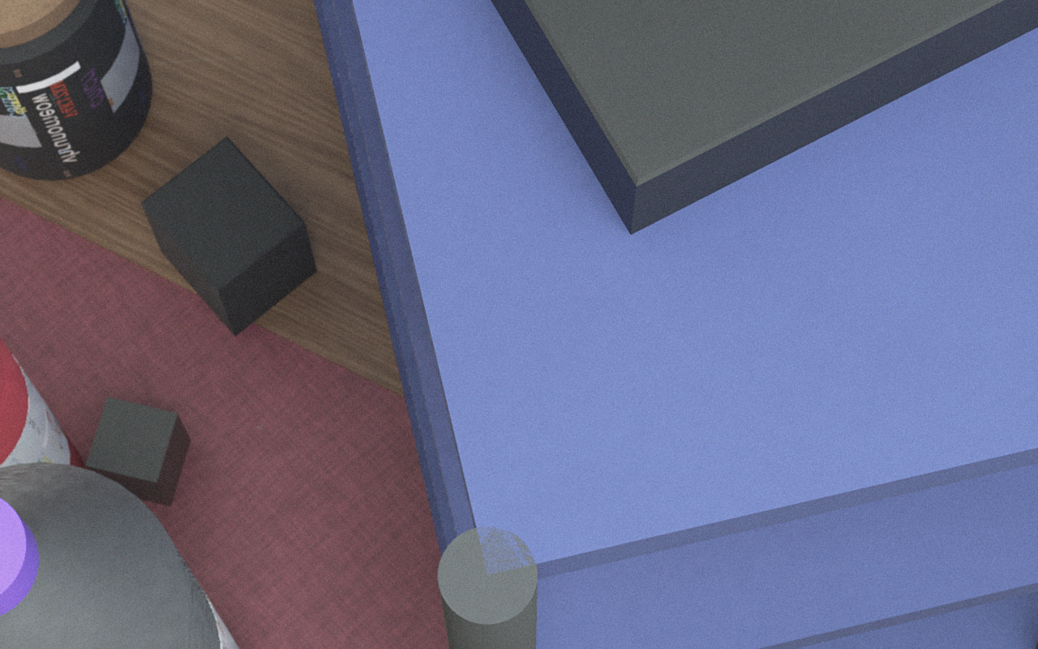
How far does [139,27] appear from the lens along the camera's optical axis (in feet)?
3.158

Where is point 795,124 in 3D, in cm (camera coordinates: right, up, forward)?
(5.2, 3.7, 43.1)

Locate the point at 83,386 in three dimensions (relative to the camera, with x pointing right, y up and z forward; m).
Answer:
(-0.173, -0.025, 0.913)

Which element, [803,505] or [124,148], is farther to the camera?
[124,148]

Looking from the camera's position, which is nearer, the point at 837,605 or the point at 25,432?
the point at 837,605

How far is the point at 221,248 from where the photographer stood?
2.854 feet

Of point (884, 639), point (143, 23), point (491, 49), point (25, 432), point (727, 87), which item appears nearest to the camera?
point (727, 87)

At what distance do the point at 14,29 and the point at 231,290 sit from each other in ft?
0.424

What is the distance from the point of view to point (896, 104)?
17.67 inches

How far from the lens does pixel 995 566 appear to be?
0.570m

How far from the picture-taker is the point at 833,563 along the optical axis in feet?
1.873

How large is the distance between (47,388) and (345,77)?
0.710 ft

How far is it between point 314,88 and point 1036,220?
0.550m

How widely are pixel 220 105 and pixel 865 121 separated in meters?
0.541

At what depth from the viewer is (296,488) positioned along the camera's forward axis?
2.950 ft

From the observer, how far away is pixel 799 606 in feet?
1.861

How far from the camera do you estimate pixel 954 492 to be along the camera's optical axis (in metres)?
0.577
